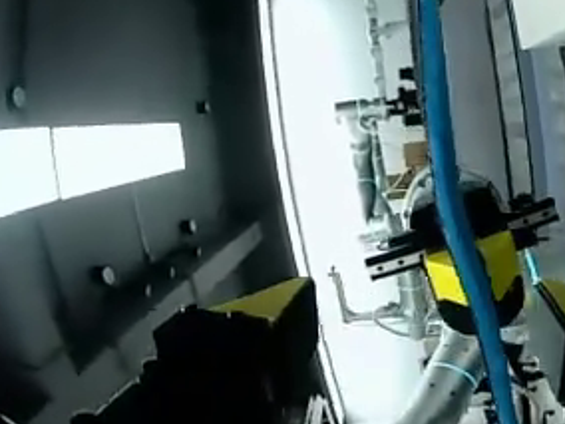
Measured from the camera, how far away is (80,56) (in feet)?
9.362

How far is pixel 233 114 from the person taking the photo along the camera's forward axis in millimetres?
5162

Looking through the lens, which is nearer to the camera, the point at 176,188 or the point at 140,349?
the point at 140,349

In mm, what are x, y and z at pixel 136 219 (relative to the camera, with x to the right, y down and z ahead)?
(-1286, 115, 3499)

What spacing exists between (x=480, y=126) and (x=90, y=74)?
287.7 centimetres

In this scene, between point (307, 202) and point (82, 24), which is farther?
point (307, 202)

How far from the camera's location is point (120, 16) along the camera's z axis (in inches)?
129.95

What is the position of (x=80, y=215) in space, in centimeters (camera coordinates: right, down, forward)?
(-149.5, 9.9, 281.0)

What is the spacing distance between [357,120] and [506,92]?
629mm

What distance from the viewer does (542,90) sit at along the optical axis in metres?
0.903

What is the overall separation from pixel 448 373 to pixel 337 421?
19.279 ft

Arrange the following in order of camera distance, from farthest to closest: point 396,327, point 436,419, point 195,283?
point 195,283 → point 396,327 → point 436,419

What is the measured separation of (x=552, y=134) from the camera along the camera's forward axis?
0.893 m

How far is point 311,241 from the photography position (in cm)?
530.8

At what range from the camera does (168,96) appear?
422.6 cm

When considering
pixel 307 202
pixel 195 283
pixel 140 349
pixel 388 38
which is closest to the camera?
pixel 140 349

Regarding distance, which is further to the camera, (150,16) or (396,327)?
(150,16)

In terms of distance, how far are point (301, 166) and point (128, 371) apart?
3357mm

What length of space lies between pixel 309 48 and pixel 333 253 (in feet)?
8.301

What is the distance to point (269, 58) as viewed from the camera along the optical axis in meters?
4.810

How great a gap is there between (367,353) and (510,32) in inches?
198.90

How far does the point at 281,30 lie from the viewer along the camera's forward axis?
15.795ft

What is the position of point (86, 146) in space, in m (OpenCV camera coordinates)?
(-0.901, -0.235, 1.726)
